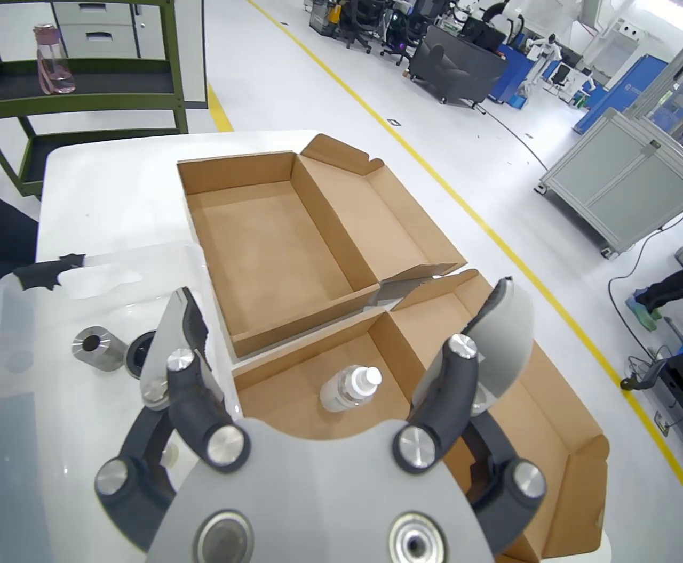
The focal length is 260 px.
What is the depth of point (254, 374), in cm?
28.3
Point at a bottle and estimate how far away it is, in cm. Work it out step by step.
Position in the image: (349, 388)
Edges: (344, 368), (357, 406)
Span in the image = sqrt((357 - 344)^2 + (406 - 368)^2) = 40 px
Real span: about 3.9 cm
Depth = focal length * real span / span in the image = 260 * 3.9 / 40 = 25.4 cm
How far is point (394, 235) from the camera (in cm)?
49.5
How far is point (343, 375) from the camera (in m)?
0.254
